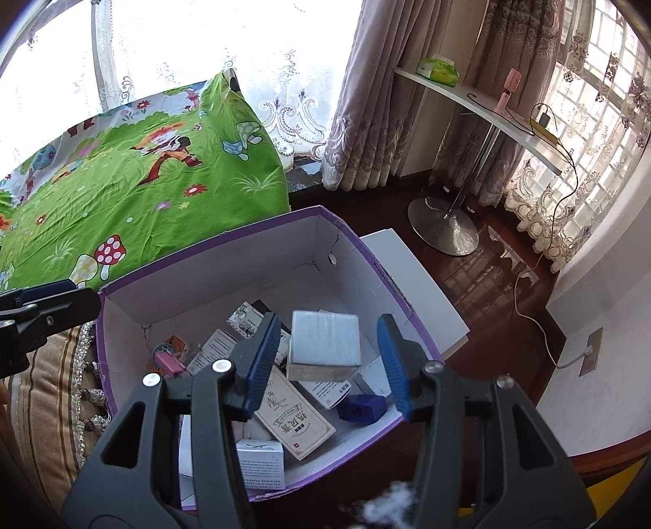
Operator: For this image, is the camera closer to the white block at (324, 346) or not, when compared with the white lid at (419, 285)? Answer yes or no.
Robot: Yes
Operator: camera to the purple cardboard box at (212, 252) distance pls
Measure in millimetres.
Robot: 260 millimetres
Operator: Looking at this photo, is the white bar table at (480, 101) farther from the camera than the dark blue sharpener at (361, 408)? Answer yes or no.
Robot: Yes
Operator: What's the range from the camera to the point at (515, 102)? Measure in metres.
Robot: 0.808 metres
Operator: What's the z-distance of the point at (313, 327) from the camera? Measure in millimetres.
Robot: 102 millimetres
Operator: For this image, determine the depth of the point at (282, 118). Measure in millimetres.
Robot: 906 millimetres
